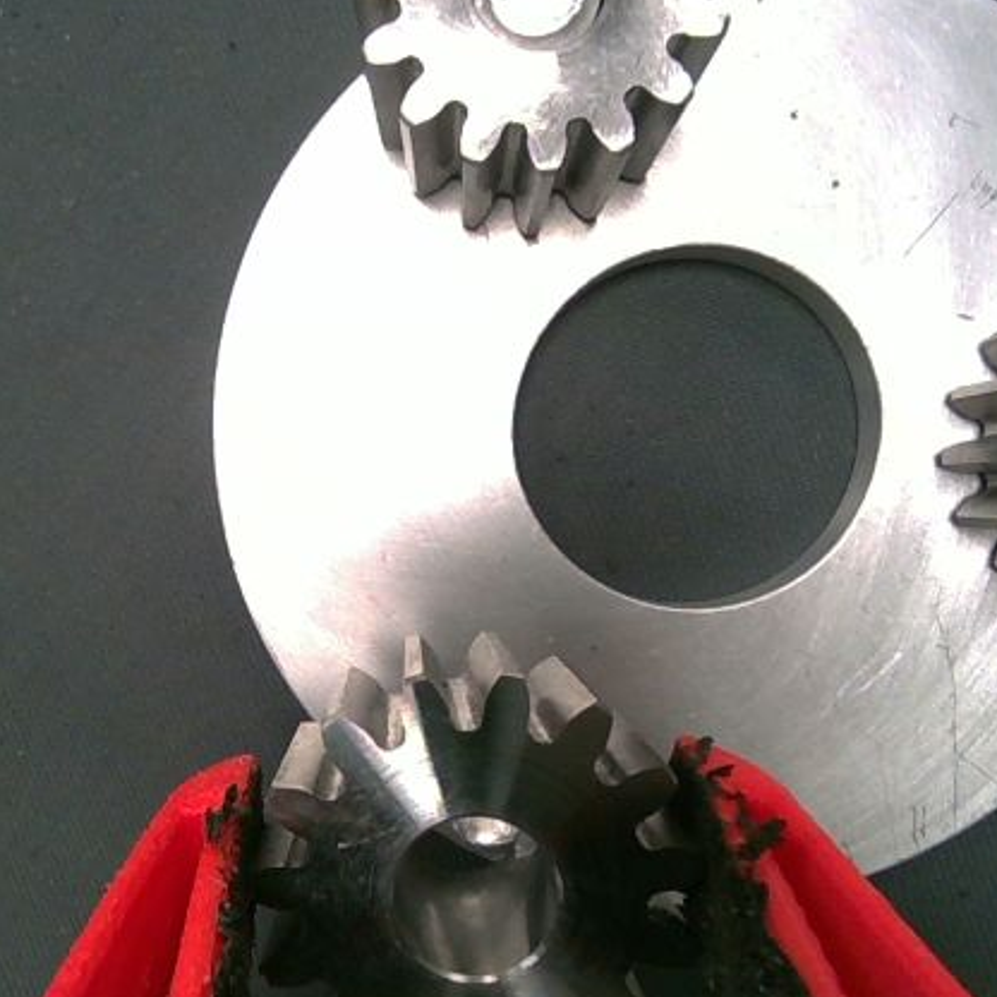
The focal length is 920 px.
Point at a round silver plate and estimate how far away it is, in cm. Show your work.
Pixel: (955, 192)
Endpoints: (216, 424), (967, 424)
Span in pixels = 967 - 216 = 751 px
Real span ≈ 10.4 cm
Distance from the camera = focal length · real span / span in pixels = 920 · 10.4 / 751 = 12.7 cm
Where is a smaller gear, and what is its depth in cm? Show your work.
Pixel: (458, 940)
Endpoints: (266, 847), (670, 896)
Span in pixels = √((670 - 266)² + (896 - 847)²) = 407 px
Real span ≈ 3.8 cm
Distance from the camera = focal length · real span / span in pixels = 920 · 3.8 / 407 = 8.6 cm
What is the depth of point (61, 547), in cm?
14.1
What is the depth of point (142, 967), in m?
0.075
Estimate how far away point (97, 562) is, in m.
0.141
